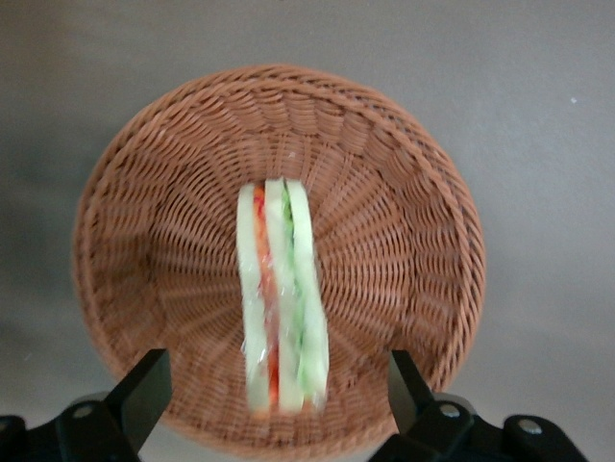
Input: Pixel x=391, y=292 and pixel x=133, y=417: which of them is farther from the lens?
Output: pixel x=391, y=292
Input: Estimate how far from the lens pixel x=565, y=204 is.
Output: 0.291 m
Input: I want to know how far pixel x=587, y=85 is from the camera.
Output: 0.272 m
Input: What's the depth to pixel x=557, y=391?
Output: 0.327 m
